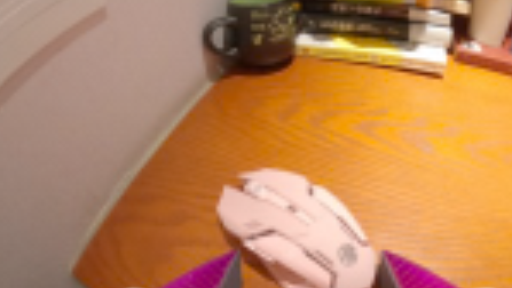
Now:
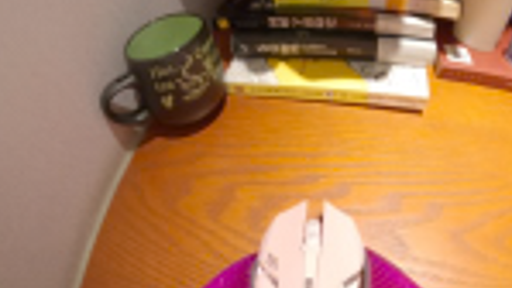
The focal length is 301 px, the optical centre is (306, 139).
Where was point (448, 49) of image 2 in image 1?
[463, 41]
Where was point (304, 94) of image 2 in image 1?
[354, 56]
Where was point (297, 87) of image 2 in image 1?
[350, 51]
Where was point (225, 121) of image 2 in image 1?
[292, 69]
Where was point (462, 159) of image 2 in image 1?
[473, 106]
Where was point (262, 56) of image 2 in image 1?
[324, 31]
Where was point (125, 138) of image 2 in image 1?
[210, 71]
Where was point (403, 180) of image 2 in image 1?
[428, 111]
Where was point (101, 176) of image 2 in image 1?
[188, 87]
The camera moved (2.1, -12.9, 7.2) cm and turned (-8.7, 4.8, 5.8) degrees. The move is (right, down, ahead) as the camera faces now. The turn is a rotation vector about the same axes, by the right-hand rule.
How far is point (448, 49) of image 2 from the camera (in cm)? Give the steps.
Match in image 1: (463, 41)
Lens distortion: too large to triangulate
Estimated depth: about 33.1 cm
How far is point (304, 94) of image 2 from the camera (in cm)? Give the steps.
Match in image 1: (354, 56)
Lens distortion: small
Corrected for the turn = (354, 56) rotated by (8.7, -4.8, -5.8) degrees = (319, 2)
Shift in y = 2 - 94 = -92 px
Pixels from centre = 2 - 139 = -137 px
Depth = (focal length * move down - pixels from centre * move ahead) / shift = (301 * (-12.9) - (-137) * 7.2) / (-92) = (-3882.9 - (-986.4)) / (-92) = -2896.5 / (-92) = 31.5 cm
